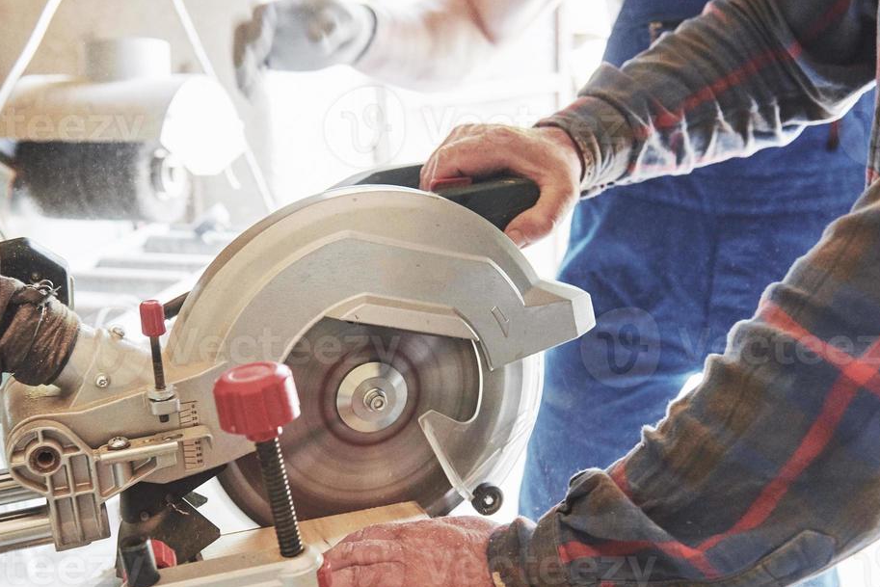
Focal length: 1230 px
### Tell me how far into the scene the work glove at column 301, row 36 sits, measured from the camera. Measure in cm. Use a full sentence.
The camera is separated from the work glove at column 301, row 36 by 144.1 cm.

### Please estimate how far the black saw handle grip at column 464, row 191 lies from the saw blade guard at column 398, row 297. Measure in cm. Use a full sentence.
The actual distance between the black saw handle grip at column 464, row 191 and the saw blade guard at column 398, row 297 is close to 10.5 cm.

### What is the distance between the camera and the saw blade guard at column 398, row 297? Measure in cm. Use a full sentence.
The saw blade guard at column 398, row 297 is at a depth of 70.5 cm.

### So is the circular saw blade at column 364, row 444 further from the camera than 100 cm, would you say?
no

### In this photo, does the black saw handle grip at column 464, row 191 lie less than 36 cm from the point the shot was taken from?
no

### Need the camera-distance difference: the surface at column 75, row 93 minus the surface at column 852, row 241. Measure in cm. Use a full sentence.
Behind the surface at column 852, row 241, at a greater camera distance, sits the surface at column 75, row 93, by 66.3 cm.

### How far away does the surface at column 813, row 67 sit from the point where this was shot? Measure in cm. Use a full sentence.
The z-distance from the camera to the surface at column 813, row 67 is 91.0 cm.

### What's the depth of the surface at column 600, row 133 in this frame? Measure in cm. Use a full sentence.
The range from the camera to the surface at column 600, row 133 is 91.0 cm.

